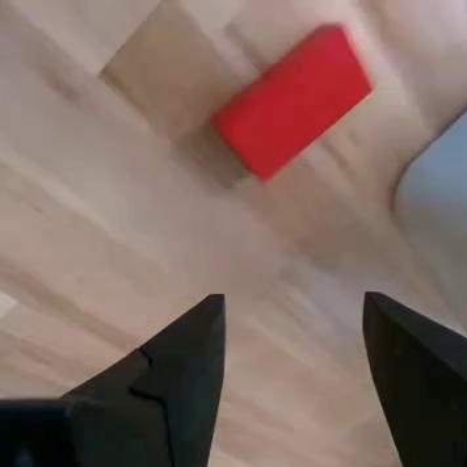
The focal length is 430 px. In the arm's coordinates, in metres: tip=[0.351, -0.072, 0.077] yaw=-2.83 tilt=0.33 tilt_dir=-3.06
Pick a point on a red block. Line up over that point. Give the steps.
Red block: at (290, 97)
Going straight down, the gripper lands at: (220, 198)
Gap right in the image ≈ 0.025 m
Gap up in the image ≈ 0.044 m
Image right, in the arm's axes = (cos(yaw), sin(yaw)) = (cos(-2.83), sin(-2.83)) = (-0.952, -0.307)
Image up, in the arm's axes = (-sin(yaw), cos(yaw)) = (0.307, -0.952)
Move = gap right × image right + gap up × image up = 0.025 × (-0.952, -0.307) + 0.044 × (0.307, -0.952) = (-0.010, -0.050) m
New position = tip + move = (0.351, -0.072) + (-0.010, -0.050) = (0.341, -0.122) m
Distance to move = √((-0.010)² + (-0.050)²) = 0.051 m
Lined up before the move (within 0.02 m)? 0.051 ≥ 0.02, so no
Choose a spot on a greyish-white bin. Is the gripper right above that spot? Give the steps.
Greyish-white bin: at (462, 197)
Going straight down, the gripper lands at: (220, 198)
Gap right in the image ≈ 0.091 m
Gap up in the image ≈ 0.004 m
Image right, in the arm's axes = (cos(yaw), sin(yaw)) = (cos(-2.83), sin(-2.83)) = (-0.952, -0.307)
Image up, in the arm's axes = (-sin(yaw), cos(yaw)) = (0.307, -0.952)
Move = gap right × image right + gap up × image up = 0.091 × (-0.952, -0.307) + 0.004 × (0.307, -0.952) = (-0.085, -0.032) m
New position = tip + move = (0.351, -0.072) + (-0.085, -0.032) = (0.266, -0.104) m
Distance to move = √((-0.085)² + (-0.032)²) = 0.091 m
Lined up (within 0.02 m)? 0.091 ≥ 0.02, so no
